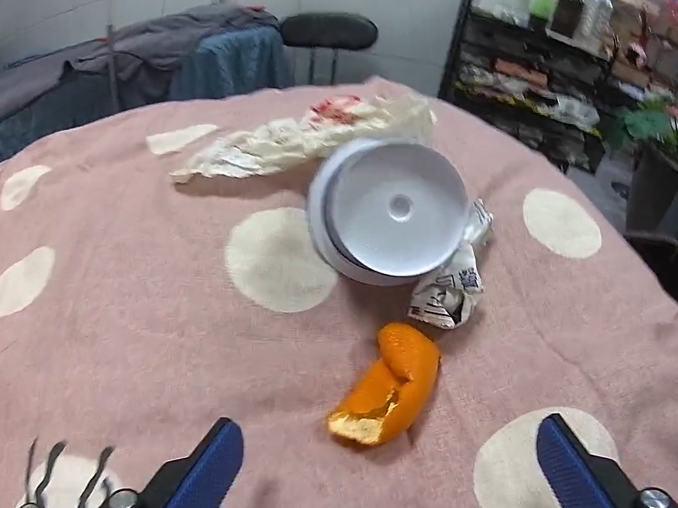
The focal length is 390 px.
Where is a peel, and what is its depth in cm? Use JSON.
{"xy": [386, 391], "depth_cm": 17.1}
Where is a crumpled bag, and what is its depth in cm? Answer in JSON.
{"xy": [294, 144], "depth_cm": 23.0}
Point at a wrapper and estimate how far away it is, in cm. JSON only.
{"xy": [450, 293], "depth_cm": 20.6}
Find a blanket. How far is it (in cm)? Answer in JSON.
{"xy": [136, 344], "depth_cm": 15.8}
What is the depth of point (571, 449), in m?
0.091
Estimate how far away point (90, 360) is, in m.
0.146
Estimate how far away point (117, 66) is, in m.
0.544
